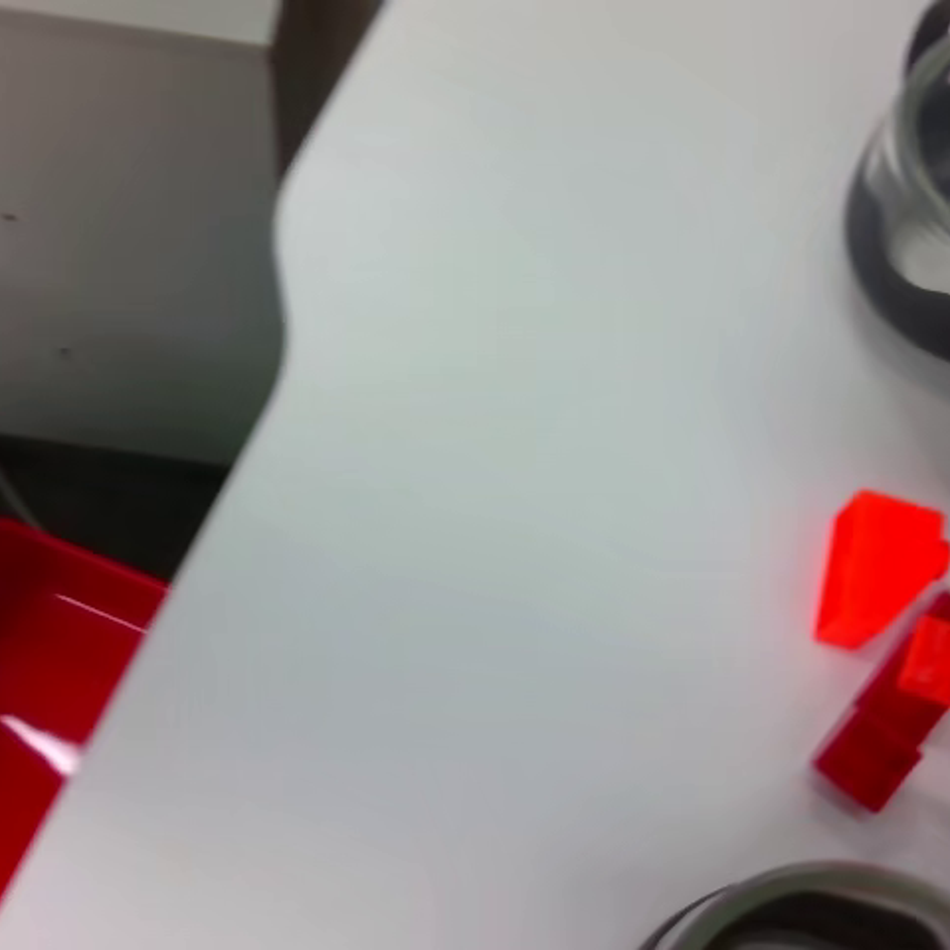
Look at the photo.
The object referred to as the red block near <891, 553> is roughly 3.1 centimeters long.
Looking through the camera, the red block near <891, 553> is about 26.2 centimeters away.
